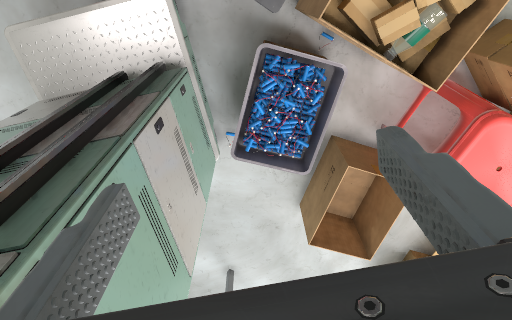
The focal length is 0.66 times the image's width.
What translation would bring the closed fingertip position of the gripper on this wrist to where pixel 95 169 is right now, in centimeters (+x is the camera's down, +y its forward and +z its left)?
(0.7, 35.2, 23.4)

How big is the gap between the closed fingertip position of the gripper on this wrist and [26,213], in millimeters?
386

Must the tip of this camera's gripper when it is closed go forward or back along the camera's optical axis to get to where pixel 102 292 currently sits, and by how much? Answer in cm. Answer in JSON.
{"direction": "back", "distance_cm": 3.2}

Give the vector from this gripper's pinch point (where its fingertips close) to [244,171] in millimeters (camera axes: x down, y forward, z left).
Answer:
(45, 1408, 50)

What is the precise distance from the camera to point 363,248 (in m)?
1.484

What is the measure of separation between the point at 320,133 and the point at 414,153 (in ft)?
3.515

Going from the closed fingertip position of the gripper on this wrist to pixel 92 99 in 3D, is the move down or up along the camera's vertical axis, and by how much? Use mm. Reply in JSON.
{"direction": "up", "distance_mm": 171}

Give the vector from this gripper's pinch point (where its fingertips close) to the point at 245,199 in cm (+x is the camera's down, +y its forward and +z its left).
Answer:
(18.1, 147.5, 4.8)

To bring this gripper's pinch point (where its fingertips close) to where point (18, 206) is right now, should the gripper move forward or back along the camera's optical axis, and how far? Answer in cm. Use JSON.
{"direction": "forward", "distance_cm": 27.7}

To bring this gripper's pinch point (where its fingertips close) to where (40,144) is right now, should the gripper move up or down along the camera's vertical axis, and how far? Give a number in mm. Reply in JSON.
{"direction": "up", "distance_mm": 38}

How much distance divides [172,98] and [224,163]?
65.7cm

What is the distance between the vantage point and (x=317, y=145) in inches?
46.56

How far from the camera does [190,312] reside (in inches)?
2.47

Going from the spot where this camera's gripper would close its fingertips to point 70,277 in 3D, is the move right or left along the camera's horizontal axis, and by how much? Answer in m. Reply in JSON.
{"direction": "left", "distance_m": 0.055}

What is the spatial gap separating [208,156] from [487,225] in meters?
1.137

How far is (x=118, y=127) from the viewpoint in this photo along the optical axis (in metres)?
0.664

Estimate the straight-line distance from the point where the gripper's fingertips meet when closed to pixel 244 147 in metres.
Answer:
1.116

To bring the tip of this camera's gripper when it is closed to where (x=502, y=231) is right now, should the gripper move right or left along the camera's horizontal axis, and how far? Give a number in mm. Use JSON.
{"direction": "right", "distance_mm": 59}

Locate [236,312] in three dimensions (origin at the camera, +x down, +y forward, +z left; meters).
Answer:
(0.027, 0.061, 0.003)

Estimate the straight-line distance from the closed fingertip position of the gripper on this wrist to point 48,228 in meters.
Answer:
0.327
